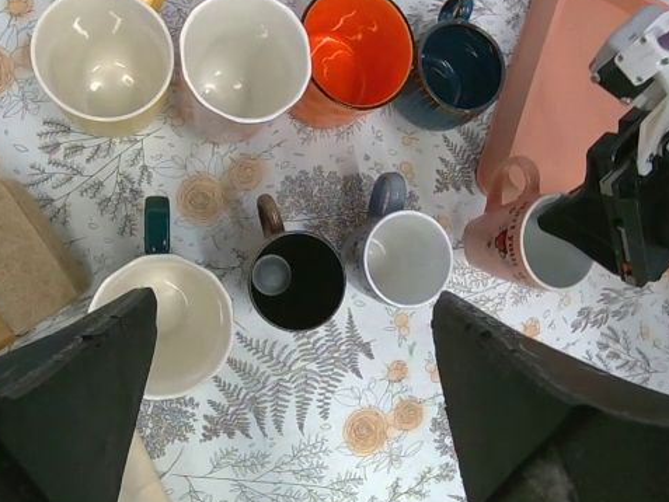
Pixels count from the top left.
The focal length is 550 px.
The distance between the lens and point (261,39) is 36 cm.
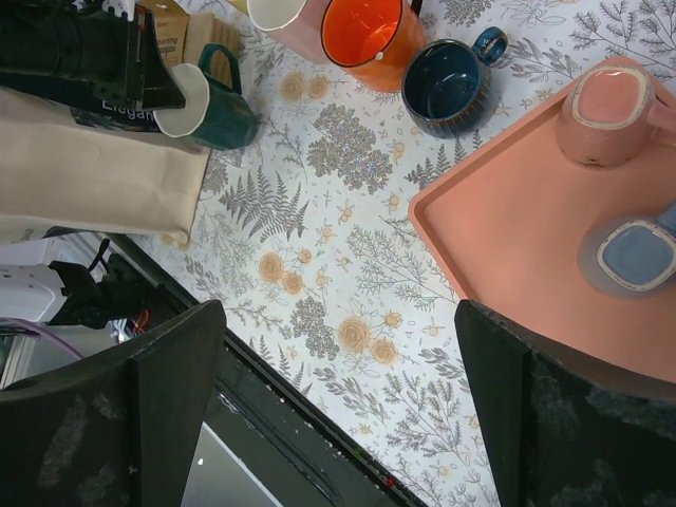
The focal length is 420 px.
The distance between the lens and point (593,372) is 8 cm.
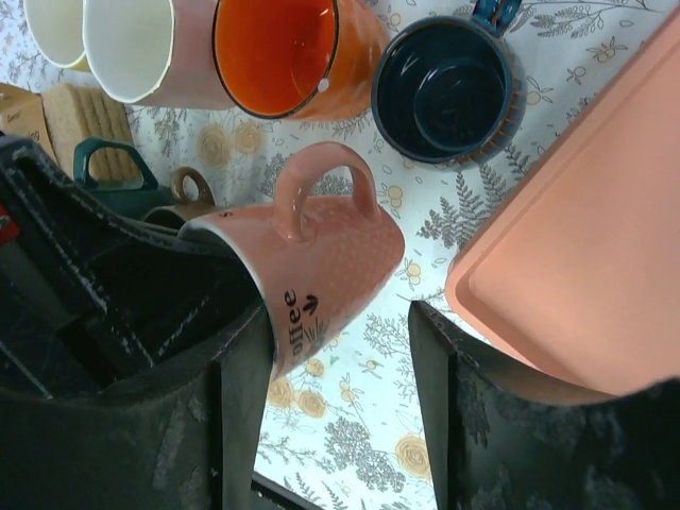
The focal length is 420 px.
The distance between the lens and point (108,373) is 13 cm.
